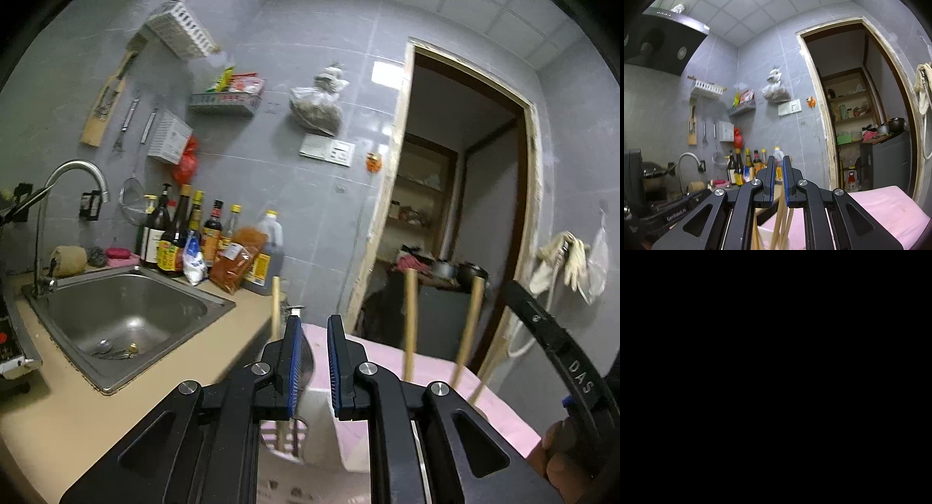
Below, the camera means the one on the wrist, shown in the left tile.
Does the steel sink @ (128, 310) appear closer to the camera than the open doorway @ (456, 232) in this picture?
yes
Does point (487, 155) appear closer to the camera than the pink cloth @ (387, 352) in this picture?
no
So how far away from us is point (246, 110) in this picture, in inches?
27.5 inches
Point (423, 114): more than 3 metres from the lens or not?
no
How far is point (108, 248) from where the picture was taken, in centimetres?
52.7 centimetres
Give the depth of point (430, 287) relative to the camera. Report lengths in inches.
43.7 inches
